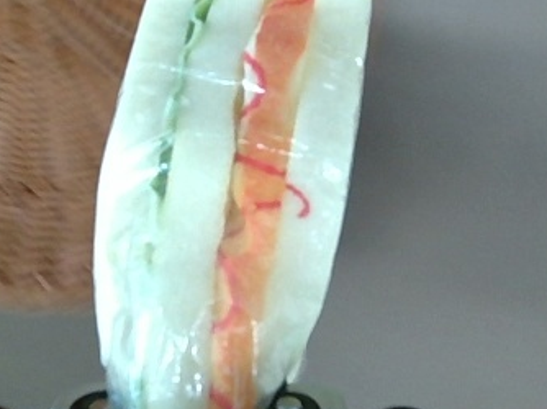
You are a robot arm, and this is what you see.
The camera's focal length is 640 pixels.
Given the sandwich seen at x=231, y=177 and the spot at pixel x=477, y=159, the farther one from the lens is the spot at pixel x=477, y=159.
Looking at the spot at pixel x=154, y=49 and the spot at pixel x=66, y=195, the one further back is the spot at pixel x=66, y=195.
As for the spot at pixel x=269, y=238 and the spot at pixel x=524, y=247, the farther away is the spot at pixel x=524, y=247.
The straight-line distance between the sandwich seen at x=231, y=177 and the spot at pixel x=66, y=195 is 20.8cm.
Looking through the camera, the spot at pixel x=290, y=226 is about 11.5cm away.
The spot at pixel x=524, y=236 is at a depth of 31.0cm.
